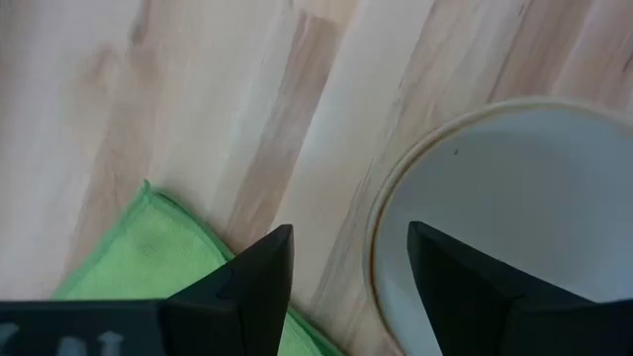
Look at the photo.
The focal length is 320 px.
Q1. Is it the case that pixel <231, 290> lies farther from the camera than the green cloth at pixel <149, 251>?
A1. no

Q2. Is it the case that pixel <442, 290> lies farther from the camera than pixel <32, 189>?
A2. no

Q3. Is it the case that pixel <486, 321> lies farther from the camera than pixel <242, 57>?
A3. no

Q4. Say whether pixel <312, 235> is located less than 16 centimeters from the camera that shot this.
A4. no

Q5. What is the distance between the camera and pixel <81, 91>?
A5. 21.6 centimeters

